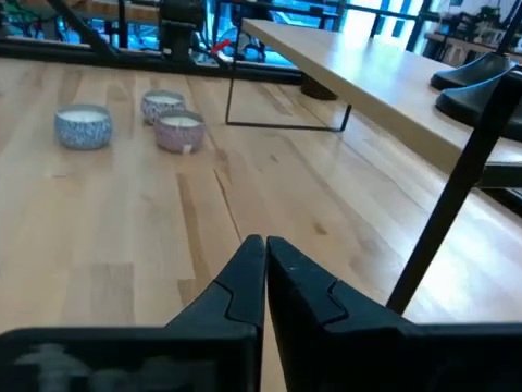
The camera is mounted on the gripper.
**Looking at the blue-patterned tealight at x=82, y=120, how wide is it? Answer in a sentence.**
The blue-patterned tealight at x=82, y=120 measures 5.6 centimetres across.

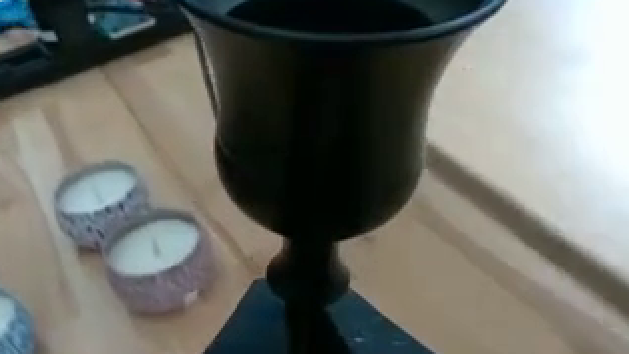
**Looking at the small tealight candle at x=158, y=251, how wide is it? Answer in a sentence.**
The small tealight candle at x=158, y=251 measures 5.8 centimetres across.

